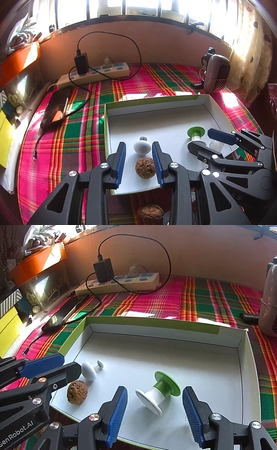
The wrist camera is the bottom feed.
<question>Work out how far the plain tan wall at pixel [212, 247] is from the camera's viewpoint. (in cm)</question>
<answer>30.1 cm</answer>
<question>please estimate depth for the spot at pixel [201, 381]
(in cm)</question>
<answer>14.2 cm</answer>
<question>Could you figure out which of the spot at pixel [86, 438] and the spot at pixel [36, 395] is farther away?</question>
<answer>the spot at pixel [36, 395]</answer>
<question>Need depth of the spot at pixel [183, 252] from the camera. (in cm)</question>
<answer>34.9 cm</answer>
<question>how far between the spot at pixel [183, 252] and the plain tan wall at pixel [212, 247]
(in cm)</question>
<answer>8.9 cm</answer>
<question>Could you tell me how far apart the spot at pixel [87, 262] and the spot at pixel [36, 395] really are? (in cm)</question>
<answer>52.6 cm</answer>
